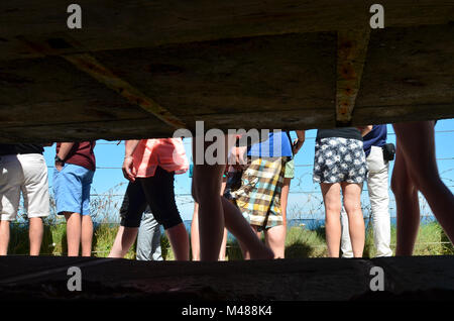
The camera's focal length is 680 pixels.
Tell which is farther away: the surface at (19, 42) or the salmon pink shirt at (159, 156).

salmon pink shirt at (159, 156)

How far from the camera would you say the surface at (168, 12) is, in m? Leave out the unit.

2.29

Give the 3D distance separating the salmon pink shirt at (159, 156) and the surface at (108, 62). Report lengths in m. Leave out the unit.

2.17

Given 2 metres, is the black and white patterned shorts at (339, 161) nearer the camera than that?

No.

